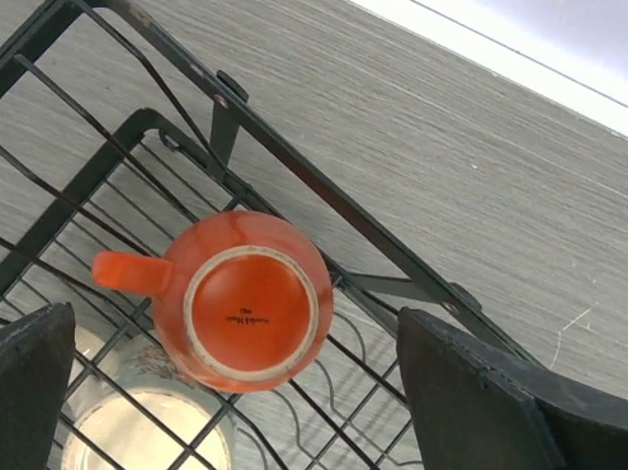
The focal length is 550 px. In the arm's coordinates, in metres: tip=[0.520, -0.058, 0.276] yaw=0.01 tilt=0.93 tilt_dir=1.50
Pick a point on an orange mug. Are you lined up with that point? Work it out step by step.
Orange mug: at (237, 286)
Going straight down, the gripper lands at: (231, 319)
Gap right in the image ≈ 0.001 m
Gap up in the image ≈ 0.009 m
Image right, in the arm's axes = (cos(yaw), sin(yaw)) = (cos(0.01), sin(0.01)) = (1.000, 0.010)
Image up, in the arm's axes = (-sin(yaw), cos(yaw)) = (-0.010, 1.000)
Move = gap right * image right + gap up * image up = 0.001 * (1.000, 0.010) + 0.009 * (-0.010, 1.000) = (0.001, 0.009) m
New position = tip + move = (0.520, -0.058) + (0.001, 0.009) = (0.521, -0.049) m
Length of the move = sqrt(0.001^2 + 0.009^2) = 0.009 m
Lined up (within 0.02 m)? 0.009 < 0.02, so yes
